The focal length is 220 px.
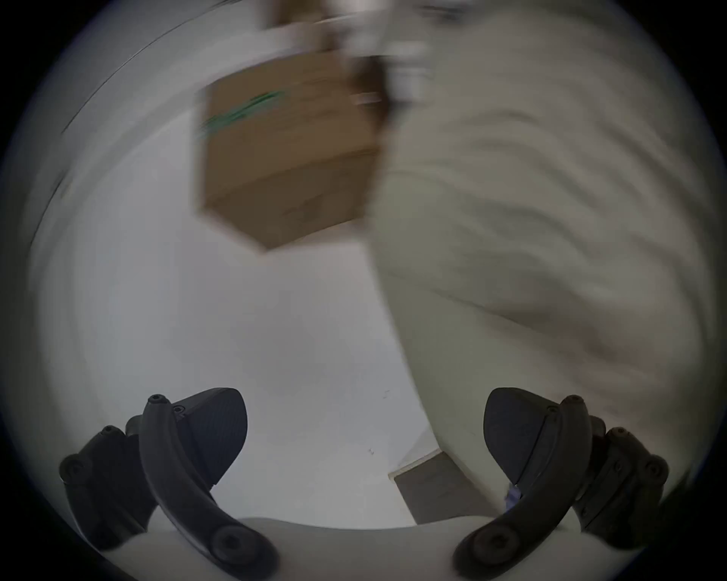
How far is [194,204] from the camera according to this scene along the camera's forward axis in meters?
0.397

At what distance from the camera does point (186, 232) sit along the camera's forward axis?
1.273 ft
